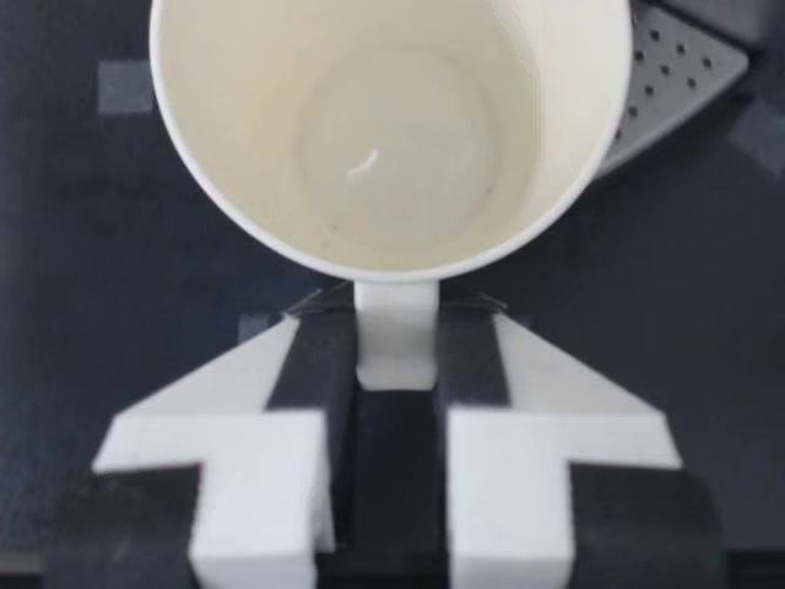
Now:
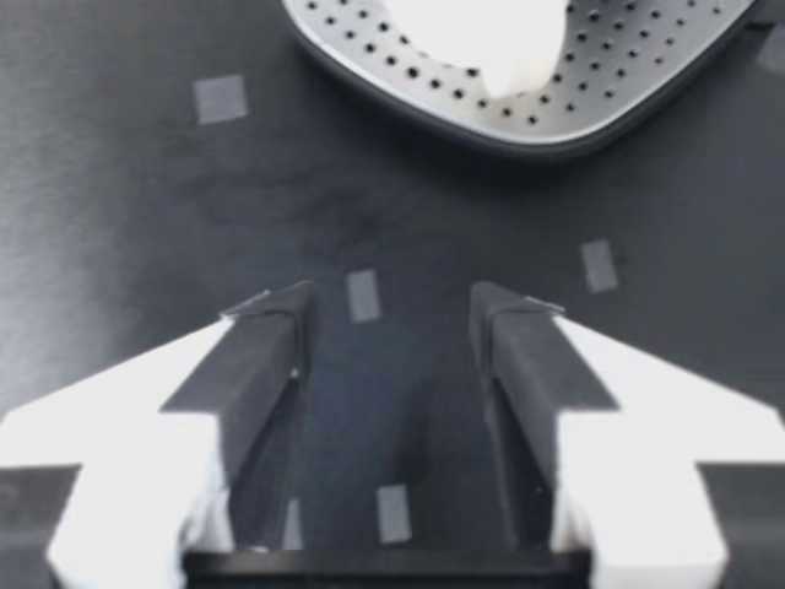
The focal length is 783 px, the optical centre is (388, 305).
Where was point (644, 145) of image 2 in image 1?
[591, 213]
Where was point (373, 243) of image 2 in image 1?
[275, 282]
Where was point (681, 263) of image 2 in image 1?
[608, 351]
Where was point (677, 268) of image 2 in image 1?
[603, 356]
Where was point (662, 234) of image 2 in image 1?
[594, 317]
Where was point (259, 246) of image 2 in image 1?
[146, 266]
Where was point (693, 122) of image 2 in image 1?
[648, 194]
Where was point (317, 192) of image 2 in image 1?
[220, 213]
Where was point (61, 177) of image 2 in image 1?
out of view
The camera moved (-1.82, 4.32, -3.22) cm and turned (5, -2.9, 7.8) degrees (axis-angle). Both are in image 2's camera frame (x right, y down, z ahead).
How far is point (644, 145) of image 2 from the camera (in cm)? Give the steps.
Match in image 1: (591, 213)
Lens distortion: small
With the camera's turn undone = (591, 213) rotated by (-5, 2.9, -7.8) degrees = (622, 251)
Parallax in y = 251 - 145 = 106 px
Pixels from centre = 251 - 305 = -54 px
Depth = (focal length * move down - pixels from centre * move ahead) / parallax = (783 * 4.32 - (-54) * (-3.22)) / 106 = (3382.56 - 173.88) / 106 = 3208.68 / 106 = 30.3 cm
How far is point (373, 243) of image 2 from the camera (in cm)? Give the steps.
Match in image 1: (275, 282)
Lens distortion: small
With the camera's turn undone = (275, 282) rotated by (-5, 2.9, -7.8) degrees = (317, 363)
Parallax in y = 363 - 243 = 120 px
Pixels from centre = 363 - 305 = 58 px
Depth = (focal length * move down - pixels from centre * move ahead) / parallax = (783 * 4.32 - 58 * (-3.22)) / 120 = (3382.56 - (-186.76)) / 120 = 3569.32 / 120 = 29.7 cm
